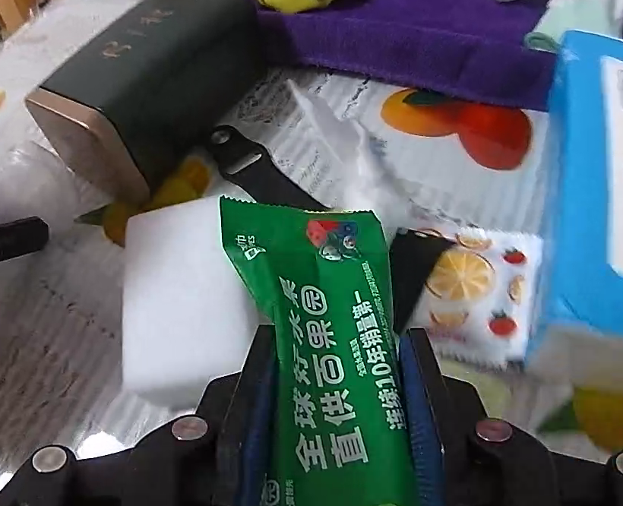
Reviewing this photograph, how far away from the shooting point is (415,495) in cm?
9.0

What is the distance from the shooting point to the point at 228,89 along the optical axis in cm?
25.4

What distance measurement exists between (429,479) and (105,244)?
0.672ft

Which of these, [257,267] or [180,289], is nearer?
[257,267]

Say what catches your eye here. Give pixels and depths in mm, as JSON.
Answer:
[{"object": "purple towel", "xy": [409, 9], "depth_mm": 297}, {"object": "white foam block", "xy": [188, 290], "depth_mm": 173}, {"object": "green wet-wipe packet", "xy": [340, 374], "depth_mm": 112}, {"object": "fruit-print packet", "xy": [477, 298], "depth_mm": 183}, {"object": "black strap", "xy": [249, 169], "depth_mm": 242}]

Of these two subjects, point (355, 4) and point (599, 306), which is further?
point (355, 4)

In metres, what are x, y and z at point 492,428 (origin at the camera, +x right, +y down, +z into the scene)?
(0.032, 0.033, 0.077)

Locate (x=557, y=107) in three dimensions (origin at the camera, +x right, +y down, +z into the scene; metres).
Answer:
(0.117, -0.068, 0.194)

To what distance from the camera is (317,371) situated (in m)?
0.112

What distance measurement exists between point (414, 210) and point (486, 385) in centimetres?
8.8

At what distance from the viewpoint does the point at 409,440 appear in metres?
0.098

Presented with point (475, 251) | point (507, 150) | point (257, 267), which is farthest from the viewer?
point (507, 150)

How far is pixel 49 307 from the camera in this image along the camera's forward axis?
214 millimetres

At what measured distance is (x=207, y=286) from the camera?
0.564ft

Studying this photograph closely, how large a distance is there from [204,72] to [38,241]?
129 mm

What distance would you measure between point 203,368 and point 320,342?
0.058 meters

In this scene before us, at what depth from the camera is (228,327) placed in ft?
0.534

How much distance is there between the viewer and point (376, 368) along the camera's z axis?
11.4 centimetres
